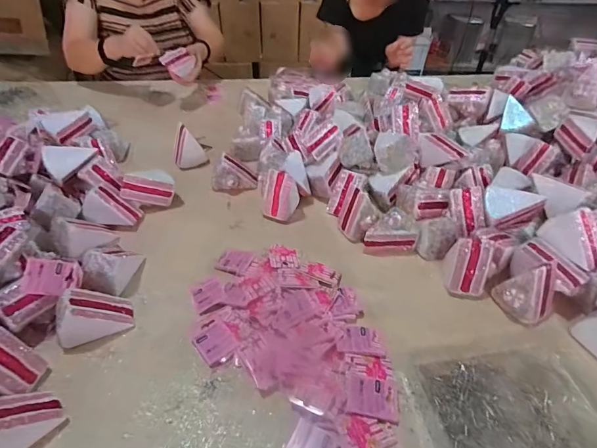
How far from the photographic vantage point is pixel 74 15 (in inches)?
44.85

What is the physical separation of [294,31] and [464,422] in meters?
2.274

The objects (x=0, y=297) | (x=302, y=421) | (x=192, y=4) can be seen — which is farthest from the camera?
(x=192, y=4)

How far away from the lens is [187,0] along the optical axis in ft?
3.941

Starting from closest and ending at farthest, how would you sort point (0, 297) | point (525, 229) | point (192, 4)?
1. point (0, 297)
2. point (525, 229)
3. point (192, 4)

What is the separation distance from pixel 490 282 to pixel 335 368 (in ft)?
0.989

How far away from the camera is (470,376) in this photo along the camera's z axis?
478 millimetres

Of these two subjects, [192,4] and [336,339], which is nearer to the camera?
[336,339]

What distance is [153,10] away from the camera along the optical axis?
3.855 ft

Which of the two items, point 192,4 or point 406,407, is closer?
point 406,407

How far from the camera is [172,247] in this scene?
62.9 cm

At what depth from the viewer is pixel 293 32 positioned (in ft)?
7.314

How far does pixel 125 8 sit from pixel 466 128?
3.450ft

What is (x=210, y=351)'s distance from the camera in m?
0.490

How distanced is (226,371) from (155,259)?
0.237 meters

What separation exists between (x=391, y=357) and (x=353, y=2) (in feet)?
4.096

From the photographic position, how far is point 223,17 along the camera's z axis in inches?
82.55

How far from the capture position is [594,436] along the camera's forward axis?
434 mm

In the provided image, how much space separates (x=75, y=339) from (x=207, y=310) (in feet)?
0.562

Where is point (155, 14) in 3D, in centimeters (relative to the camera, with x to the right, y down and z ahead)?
(-44.3, -65.3, 116.6)

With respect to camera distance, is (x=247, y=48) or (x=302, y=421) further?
(x=247, y=48)

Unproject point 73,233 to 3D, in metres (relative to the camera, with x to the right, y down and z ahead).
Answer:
(-0.354, 0.015, 0.590)

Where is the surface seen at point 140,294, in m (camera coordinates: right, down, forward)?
(-0.238, 0.107, 0.566)
